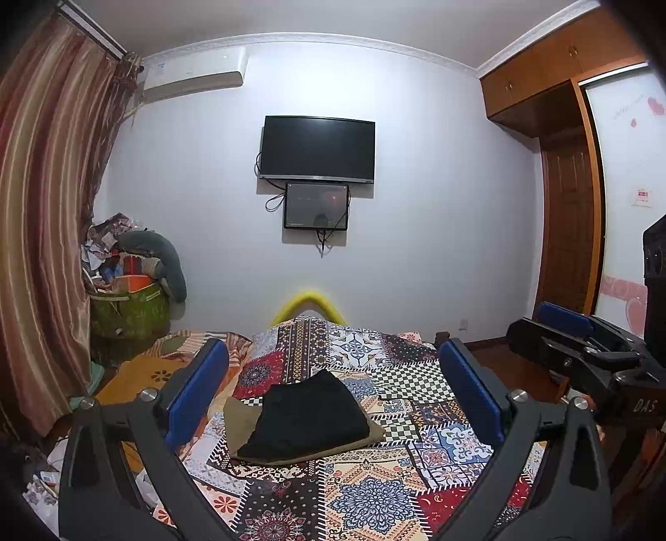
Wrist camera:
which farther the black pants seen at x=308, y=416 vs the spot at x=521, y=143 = the spot at x=521, y=143
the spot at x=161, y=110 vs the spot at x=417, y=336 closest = the spot at x=417, y=336
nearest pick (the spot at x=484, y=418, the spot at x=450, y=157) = the spot at x=484, y=418
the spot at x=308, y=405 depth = 51 cm
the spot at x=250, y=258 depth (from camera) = 162 cm
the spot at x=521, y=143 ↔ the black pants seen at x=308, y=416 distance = 272 cm
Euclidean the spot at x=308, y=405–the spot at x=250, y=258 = 127 cm
